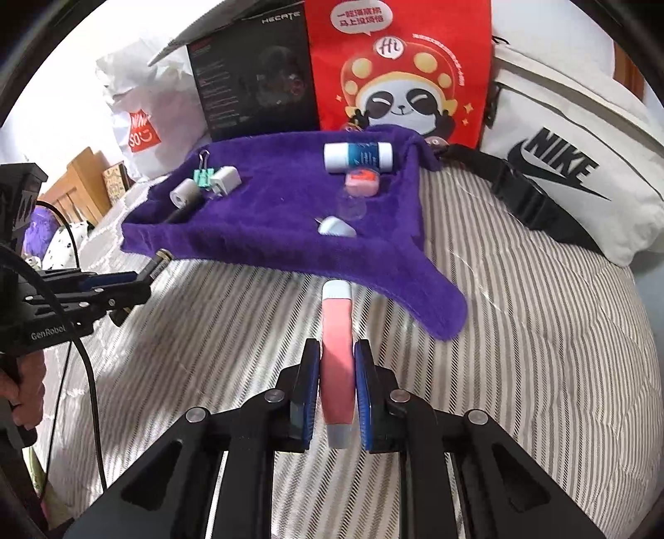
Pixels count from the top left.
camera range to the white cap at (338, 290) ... 14 centimeters
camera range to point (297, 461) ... 12 centimeters
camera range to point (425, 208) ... 24 centimeters
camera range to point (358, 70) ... 24 centimeters
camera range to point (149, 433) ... 12 centimeters
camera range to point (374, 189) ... 24 centimeters
